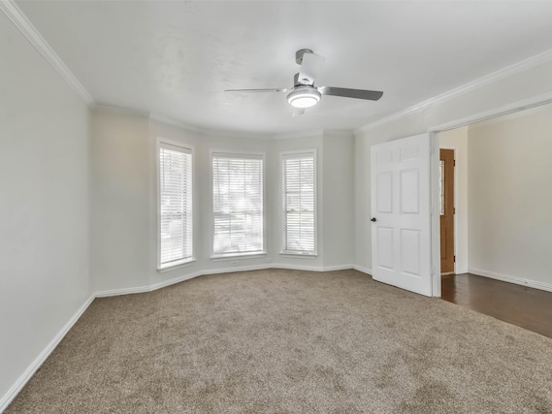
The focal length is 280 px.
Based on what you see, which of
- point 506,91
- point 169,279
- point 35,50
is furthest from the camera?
point 169,279

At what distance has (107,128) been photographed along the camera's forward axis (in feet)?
12.4

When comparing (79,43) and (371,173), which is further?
(371,173)

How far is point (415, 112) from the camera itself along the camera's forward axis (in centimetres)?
390

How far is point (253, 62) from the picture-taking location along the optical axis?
8.50 ft

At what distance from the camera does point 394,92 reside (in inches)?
132

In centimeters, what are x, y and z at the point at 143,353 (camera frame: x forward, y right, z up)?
(238, -113, -124)

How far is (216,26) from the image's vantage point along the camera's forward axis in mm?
2088

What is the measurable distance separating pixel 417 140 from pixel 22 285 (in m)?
4.39

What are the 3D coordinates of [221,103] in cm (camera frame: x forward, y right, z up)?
(362, -70, 134)

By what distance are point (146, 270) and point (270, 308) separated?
6.40 feet

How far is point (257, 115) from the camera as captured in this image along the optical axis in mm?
4144

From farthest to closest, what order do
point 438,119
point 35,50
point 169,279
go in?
1. point 169,279
2. point 438,119
3. point 35,50

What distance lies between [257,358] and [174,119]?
357 cm

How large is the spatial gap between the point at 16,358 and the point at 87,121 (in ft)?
8.91

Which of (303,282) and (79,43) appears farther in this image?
(303,282)

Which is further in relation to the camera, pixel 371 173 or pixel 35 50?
pixel 371 173

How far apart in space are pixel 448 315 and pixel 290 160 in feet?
11.4

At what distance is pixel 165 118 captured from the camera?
165 inches

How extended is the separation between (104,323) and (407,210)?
3967mm

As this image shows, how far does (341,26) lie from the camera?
6.79 ft

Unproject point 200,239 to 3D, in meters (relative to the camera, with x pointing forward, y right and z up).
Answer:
(4.89, -1.32, -0.58)

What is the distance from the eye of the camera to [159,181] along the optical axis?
164 inches
